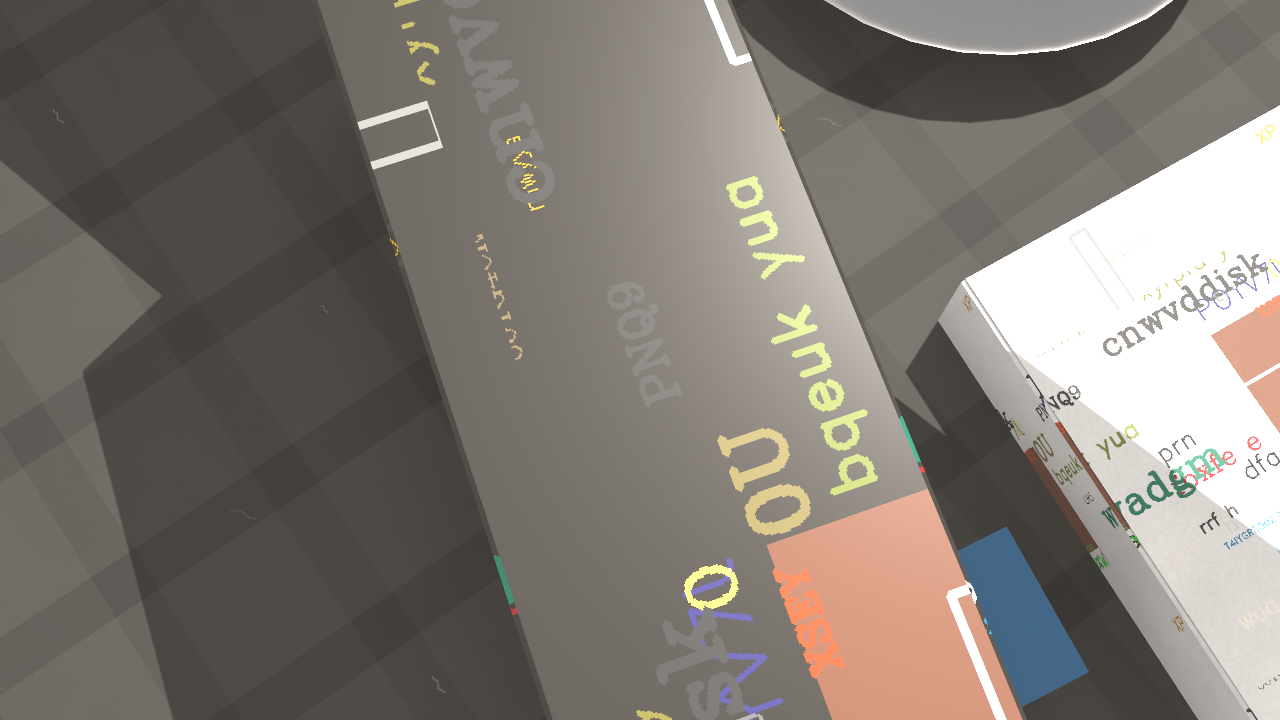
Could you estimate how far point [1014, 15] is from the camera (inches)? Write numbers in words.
sixteen inches
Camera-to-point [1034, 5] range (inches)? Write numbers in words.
sixteen inches
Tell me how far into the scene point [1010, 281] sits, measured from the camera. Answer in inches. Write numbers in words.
fourteen inches
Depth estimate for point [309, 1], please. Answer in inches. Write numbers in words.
seventeen inches
